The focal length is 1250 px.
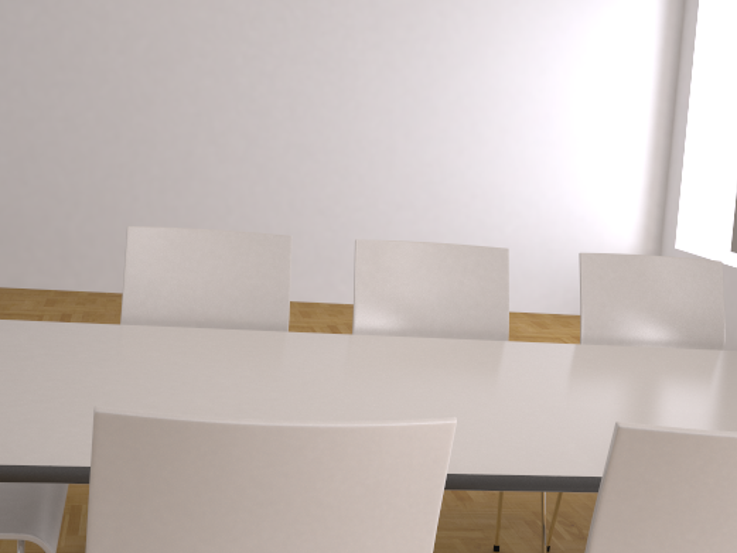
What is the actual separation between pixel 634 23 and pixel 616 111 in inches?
23.7

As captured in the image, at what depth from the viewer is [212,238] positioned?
3.67 meters

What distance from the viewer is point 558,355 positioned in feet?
10.7

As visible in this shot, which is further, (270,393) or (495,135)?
(495,135)

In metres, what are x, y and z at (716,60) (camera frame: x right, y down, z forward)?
(2.31, -1.44, 8.20)

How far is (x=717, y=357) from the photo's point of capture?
3412mm

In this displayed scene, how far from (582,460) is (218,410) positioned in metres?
0.70

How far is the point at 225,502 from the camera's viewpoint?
166 cm

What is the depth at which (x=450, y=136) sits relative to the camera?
26.9 feet

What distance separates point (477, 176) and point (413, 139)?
498 mm

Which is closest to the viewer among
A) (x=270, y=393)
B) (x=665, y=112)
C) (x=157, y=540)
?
(x=157, y=540)

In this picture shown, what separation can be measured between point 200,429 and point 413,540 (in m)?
0.36

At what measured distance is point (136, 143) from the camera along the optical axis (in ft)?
25.8

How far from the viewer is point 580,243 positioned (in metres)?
8.47

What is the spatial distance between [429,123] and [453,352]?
5.11m

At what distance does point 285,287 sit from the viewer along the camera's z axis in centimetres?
365

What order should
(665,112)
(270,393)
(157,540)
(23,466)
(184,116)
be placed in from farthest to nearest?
(665,112) → (184,116) → (270,393) → (23,466) → (157,540)

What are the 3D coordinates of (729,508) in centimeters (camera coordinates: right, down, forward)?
(51, 33, 179)

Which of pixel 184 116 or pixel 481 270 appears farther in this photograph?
pixel 184 116

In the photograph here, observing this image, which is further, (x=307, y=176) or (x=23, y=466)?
(x=307, y=176)

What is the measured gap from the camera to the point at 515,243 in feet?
27.5

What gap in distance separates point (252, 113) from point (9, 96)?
1.49 m

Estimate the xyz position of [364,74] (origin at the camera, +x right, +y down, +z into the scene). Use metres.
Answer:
(-0.03, -1.31, 8.04)
